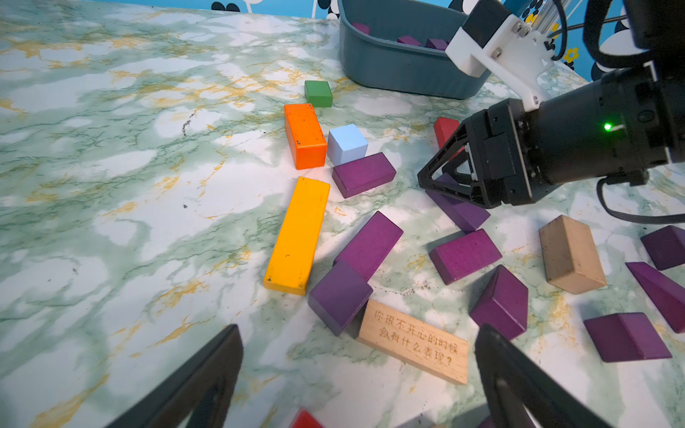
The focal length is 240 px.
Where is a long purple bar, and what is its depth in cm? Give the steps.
Position in the image: (362, 174)
Edge pixels: (358, 159), (369, 189)
Apparent size = sqrt((369 - 358)^2 + (189 - 159)^2) = 32 px
Real size ≈ 3.2 cm
Distance = focal length * real size / apparent size = 240 * 3.2 / 32 = 24.0 cm
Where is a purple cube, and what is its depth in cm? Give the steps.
Position in the image: (341, 293)
Edge pixels: (320, 281), (357, 313)
Apparent size = sqrt((357 - 320)^2 + (313 - 281)^2) = 49 px
Real size ≈ 3.0 cm
Distance = focal length * real size / apparent size = 240 * 3.0 / 49 = 14.7 cm
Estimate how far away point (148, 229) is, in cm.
18.1
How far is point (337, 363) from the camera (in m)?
0.159
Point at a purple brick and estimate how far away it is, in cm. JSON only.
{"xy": [626, 339], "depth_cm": 18.3}
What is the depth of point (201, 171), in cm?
21.7
